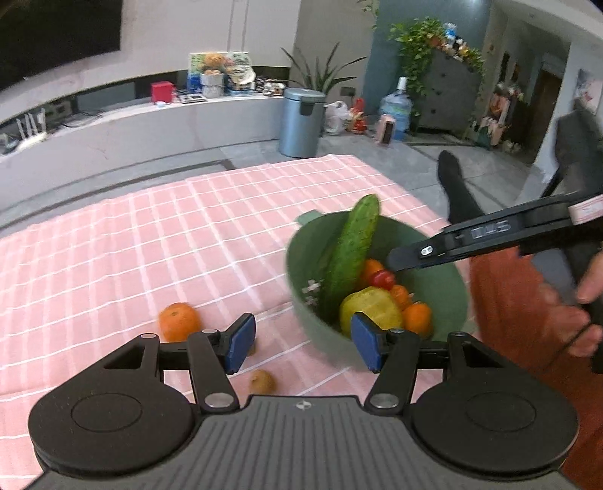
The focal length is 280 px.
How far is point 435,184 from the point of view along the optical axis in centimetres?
169.2

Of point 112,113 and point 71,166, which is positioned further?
point 112,113

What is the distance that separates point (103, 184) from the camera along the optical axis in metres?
1.21

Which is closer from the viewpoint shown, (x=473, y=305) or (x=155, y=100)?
(x=473, y=305)

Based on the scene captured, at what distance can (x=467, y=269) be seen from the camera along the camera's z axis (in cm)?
41.0

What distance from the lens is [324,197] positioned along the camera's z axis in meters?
0.51

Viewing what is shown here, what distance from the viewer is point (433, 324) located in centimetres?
28.2

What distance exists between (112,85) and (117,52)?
21.9cm

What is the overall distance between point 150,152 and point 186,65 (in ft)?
1.99

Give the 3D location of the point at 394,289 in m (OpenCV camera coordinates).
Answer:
(0.104, 0.044, 0.308)

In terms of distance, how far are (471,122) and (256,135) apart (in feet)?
9.65

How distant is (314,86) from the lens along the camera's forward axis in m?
1.81

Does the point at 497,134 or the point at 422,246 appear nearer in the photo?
the point at 422,246

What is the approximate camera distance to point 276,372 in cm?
25.4

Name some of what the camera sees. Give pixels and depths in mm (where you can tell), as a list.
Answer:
- grey bin (302, 122): 1464 mm
- red tomato (381, 278): 292 mm
- yellow-green pear (371, 309)
- cucumber (352, 256): 294 mm
- small brown fruit (263, 381): 225 mm
- pink cloth (151, 241): 364 mm

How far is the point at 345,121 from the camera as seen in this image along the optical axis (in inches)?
80.01

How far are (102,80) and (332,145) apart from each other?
1613 millimetres

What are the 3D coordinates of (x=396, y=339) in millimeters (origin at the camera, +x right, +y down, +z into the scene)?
(34, 32, 95)
